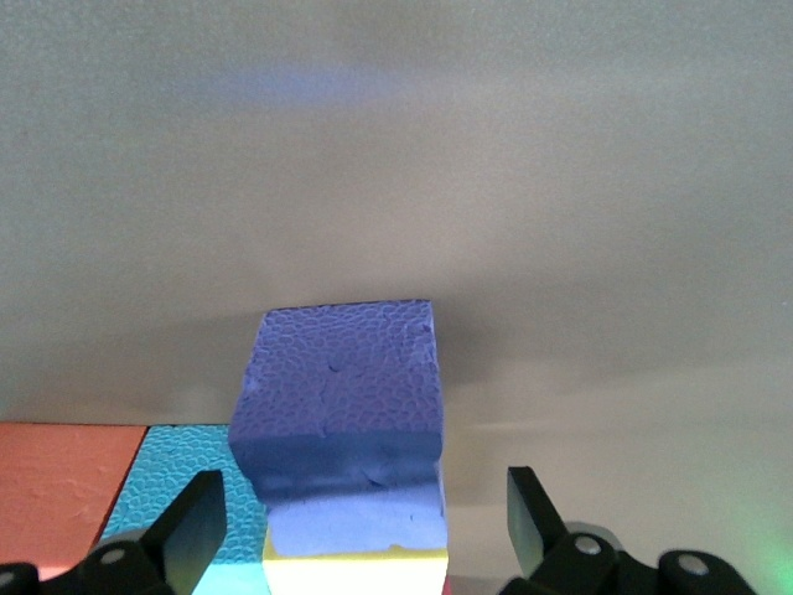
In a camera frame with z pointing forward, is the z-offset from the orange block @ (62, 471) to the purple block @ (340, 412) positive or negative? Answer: Negative
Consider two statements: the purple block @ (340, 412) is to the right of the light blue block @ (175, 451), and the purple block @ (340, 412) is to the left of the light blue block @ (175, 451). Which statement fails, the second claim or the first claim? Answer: The second claim
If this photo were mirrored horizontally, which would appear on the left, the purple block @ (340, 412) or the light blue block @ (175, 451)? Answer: The purple block
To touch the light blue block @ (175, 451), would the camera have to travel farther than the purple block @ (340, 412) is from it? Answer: Yes
